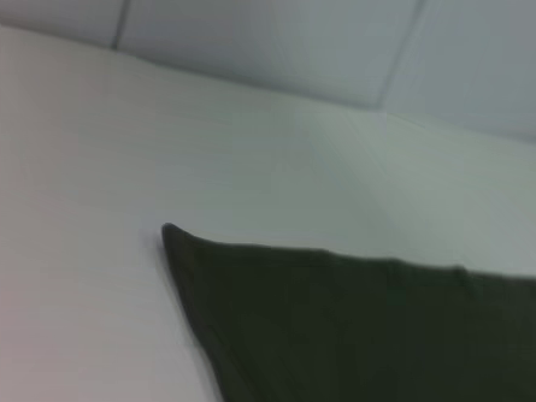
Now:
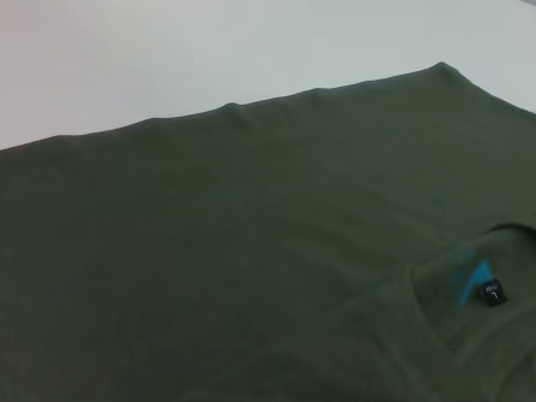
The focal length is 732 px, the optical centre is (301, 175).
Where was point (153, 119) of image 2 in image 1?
[396, 259]
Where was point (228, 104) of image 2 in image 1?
[457, 264]
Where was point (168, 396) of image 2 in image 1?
out of view
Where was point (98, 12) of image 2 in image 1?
[355, 161]
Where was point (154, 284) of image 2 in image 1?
[390, 391]
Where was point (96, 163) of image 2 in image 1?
[349, 279]
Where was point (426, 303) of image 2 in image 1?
out of view
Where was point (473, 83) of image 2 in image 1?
out of view
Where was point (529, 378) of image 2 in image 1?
out of view
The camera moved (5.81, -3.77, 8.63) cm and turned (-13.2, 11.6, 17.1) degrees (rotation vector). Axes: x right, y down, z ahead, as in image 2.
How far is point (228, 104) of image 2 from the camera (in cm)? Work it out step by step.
Match in image 1: (457, 264)
Lens distortion: small
Corrected for the turn = (457, 264) rotated by (13.2, -11.6, -17.1) degrees = (302, 69)
Shift in x = 302 - 228 = 74 px
Pixels from centre = 302 - 301 = 1 px
Depth = (focal length · move right - pixels from centre · move ahead) / shift = (732 · 5.81 - 1 · 8.63) / 74 = (4252.92 - 8.63) / 74 = 4244.29 / 74 = 57.4 cm
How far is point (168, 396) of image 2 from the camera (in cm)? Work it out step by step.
Match in image 1: out of view, so can't triangulate
Estimated depth ≈ 31.3 cm
